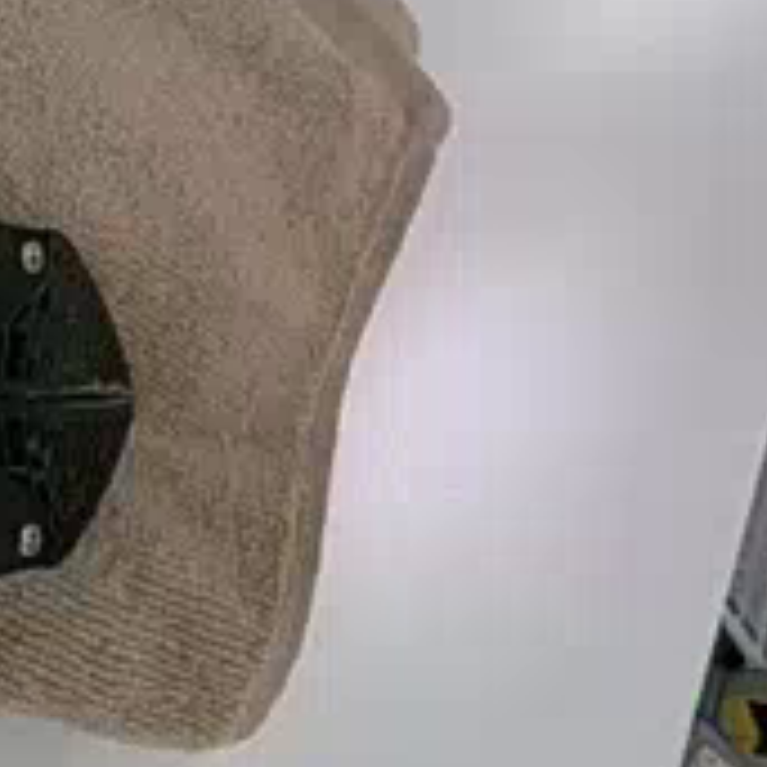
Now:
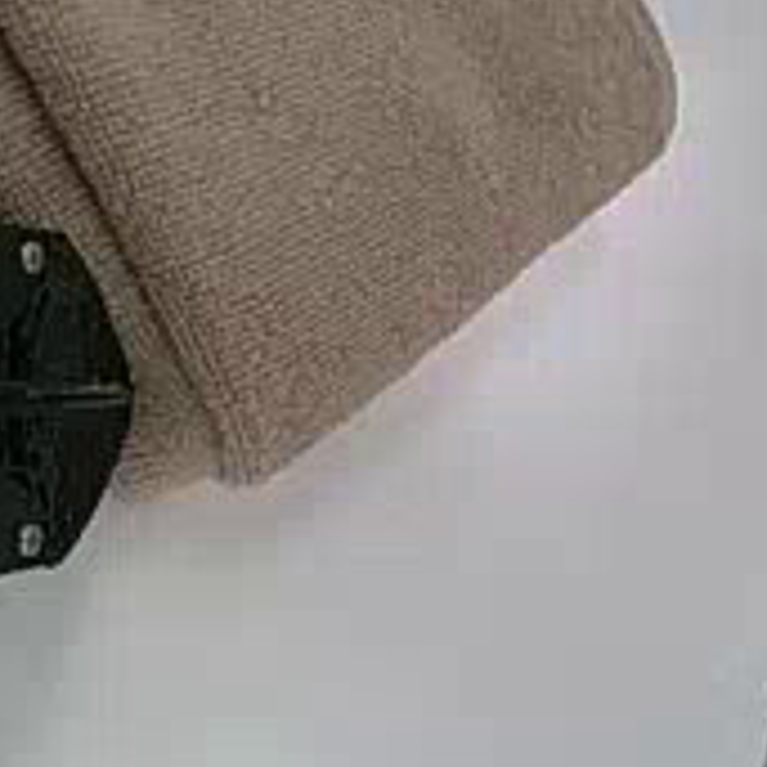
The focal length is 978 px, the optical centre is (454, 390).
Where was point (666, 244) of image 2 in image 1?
[520, 588]
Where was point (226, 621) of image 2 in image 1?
out of view
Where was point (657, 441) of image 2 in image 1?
out of view
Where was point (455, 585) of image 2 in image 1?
out of view
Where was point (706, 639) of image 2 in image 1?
out of view
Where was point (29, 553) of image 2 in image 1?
on the gripper
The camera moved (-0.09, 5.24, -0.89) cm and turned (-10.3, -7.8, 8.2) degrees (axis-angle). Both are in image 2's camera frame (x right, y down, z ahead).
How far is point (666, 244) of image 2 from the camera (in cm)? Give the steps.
Match in image 1: (520, 588)
Lens distortion: small
Corrected for the turn = (520, 588) rotated by (10.3, 7.8, -8.2) degrees = (668, 391)
Shift in y = 391 − 244 = 147 px
Pixels from centre = 391 − 390 = 1 px
Depth = (focal length × move down − pixels from centre × move ahead) ÷ shift = (978 × 5.24 − 1 × (-0.89)) ÷ 147 = (5124.72 − (-0.89)) ÷ 147 = 5125.61 ÷ 147 = 34.9 cm
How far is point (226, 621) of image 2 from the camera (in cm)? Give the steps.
Match in image 1: out of view, so can't triangulate
Depth ≈ 23.3 cm
